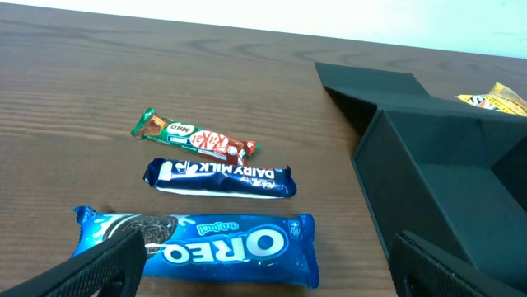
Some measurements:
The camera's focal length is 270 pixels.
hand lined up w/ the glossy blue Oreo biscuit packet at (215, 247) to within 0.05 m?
No
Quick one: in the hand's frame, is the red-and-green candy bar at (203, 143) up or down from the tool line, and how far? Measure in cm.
4.7 cm down
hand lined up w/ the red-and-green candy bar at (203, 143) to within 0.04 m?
No
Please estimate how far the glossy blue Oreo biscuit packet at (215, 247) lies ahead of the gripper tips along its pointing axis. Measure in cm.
Approx. 6.6 cm
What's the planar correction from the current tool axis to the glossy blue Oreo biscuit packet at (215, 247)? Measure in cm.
3.4 cm to the left / 7.1 cm down
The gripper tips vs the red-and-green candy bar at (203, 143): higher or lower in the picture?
Lower
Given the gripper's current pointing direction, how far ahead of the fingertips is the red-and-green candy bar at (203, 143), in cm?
Approx. 18.6 cm
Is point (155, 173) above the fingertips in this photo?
Yes
